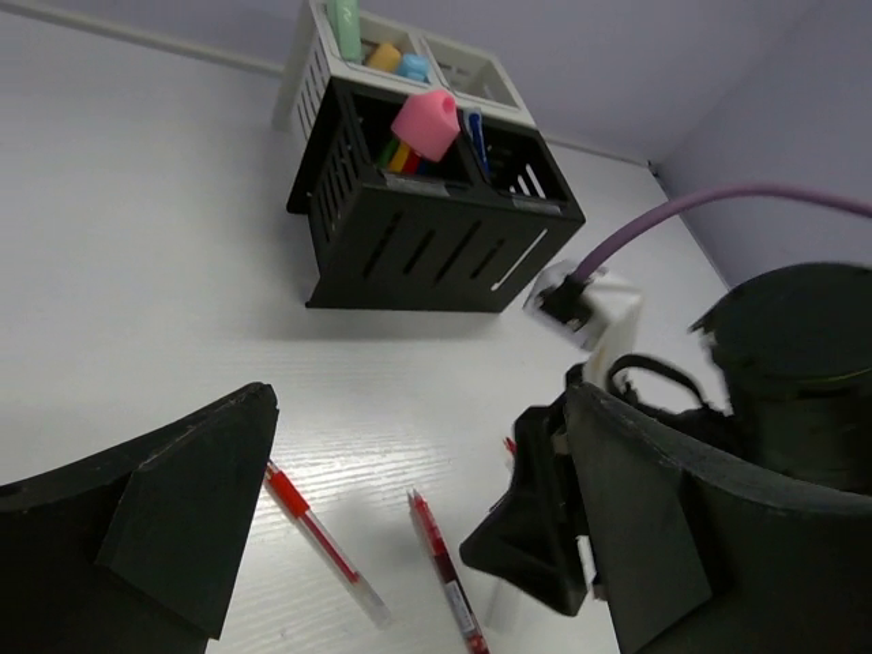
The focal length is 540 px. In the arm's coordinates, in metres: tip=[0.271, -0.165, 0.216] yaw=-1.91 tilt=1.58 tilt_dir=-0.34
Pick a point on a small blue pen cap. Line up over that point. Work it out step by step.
Small blue pen cap: at (413, 67)
Going straight down, the gripper lands at: (267, 579)
Gap right in the picture ≈ 0.013 m
Gap up in the picture ≈ 0.330 m
Picture right, in the arm's axes = (cos(yaw), sin(yaw)) = (cos(-1.91), sin(-1.91)) = (-0.333, -0.943)
Picture up, in the arm's axes = (-sin(yaw), cos(yaw)) = (0.943, -0.333)
Move = gap right * picture right + gap up * picture up = 0.013 * (-0.333, -0.943) + 0.330 * (0.943, -0.333) = (0.307, -0.122) m
Target = tip + move = (0.271, -0.165) + (0.307, -0.122) = (0.578, -0.287) m
Length of the move = sqrt(0.307^2 + (-0.122)^2) = 0.330 m
Lined up to begin with (within 0.02 m)? 0.330 >= 0.02, so no
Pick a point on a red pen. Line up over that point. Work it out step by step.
Red pen: at (425, 523)
Going straight down, the gripper lands at: (267, 579)
Gap right in the picture ≈ 0.093 m
Gap up in the picture ≈ 0.045 m
Picture right, in the arm's axes = (cos(yaw), sin(yaw)) = (cos(-1.91), sin(-1.91)) = (-0.333, -0.943)
Picture up, in the arm's axes = (-sin(yaw), cos(yaw)) = (0.943, -0.333)
Move = gap right * picture right + gap up * picture up = 0.093 * (-0.333, -0.943) + 0.045 * (0.943, -0.333) = (0.011, -0.103) m
Target = tip + move = (0.271, -0.165) + (0.011, -0.103) = (0.282, -0.268) m
Length of the move = sqrt(0.011^2 + (-0.103)^2) = 0.104 m
Lined up to begin with (within 0.02 m)? 0.104 >= 0.02, so no
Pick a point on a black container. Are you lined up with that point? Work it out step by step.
Black container: at (446, 239)
Going straight down, the gripper lands at: (267, 579)
Gap right in the picture ≈ 0.063 m
Gap up in the picture ≈ 0.211 m
Picture right, in the arm's axes = (cos(yaw), sin(yaw)) = (cos(-1.91), sin(-1.91)) = (-0.333, -0.943)
Picture up, in the arm's axes = (-sin(yaw), cos(yaw)) = (0.943, -0.333)
Move = gap right * picture right + gap up * picture up = 0.063 * (-0.333, -0.943) + 0.211 * (0.943, -0.333) = (0.178, -0.130) m
Target = tip + move = (0.271, -0.165) + (0.178, -0.130) = (0.449, -0.295) m
Length of the move = sqrt(0.178^2 + (-0.130)^2) = 0.220 m
Lined up (within 0.02 m)? 0.220 >= 0.02, so no
